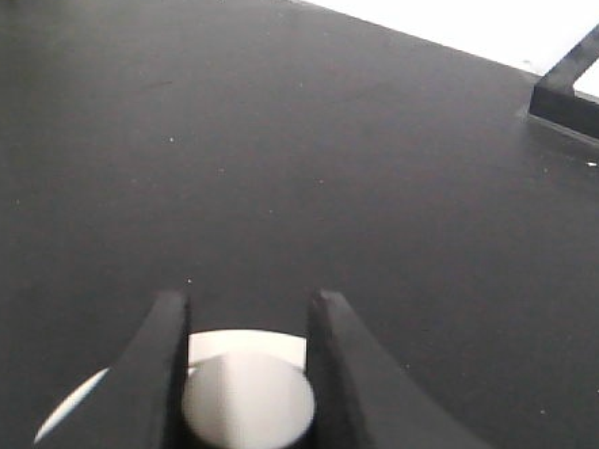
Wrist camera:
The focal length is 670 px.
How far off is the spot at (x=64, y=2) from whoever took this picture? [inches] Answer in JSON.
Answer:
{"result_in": 31.5}
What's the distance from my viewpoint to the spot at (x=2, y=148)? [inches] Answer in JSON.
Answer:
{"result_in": 16.8}
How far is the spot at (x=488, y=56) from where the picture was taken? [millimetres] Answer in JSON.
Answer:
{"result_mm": 647}
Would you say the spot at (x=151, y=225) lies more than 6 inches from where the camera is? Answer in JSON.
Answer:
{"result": true}
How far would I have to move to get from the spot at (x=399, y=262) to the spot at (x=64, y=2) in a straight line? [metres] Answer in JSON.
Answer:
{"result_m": 0.653}
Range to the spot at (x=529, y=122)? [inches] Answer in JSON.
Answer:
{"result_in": 19.8}
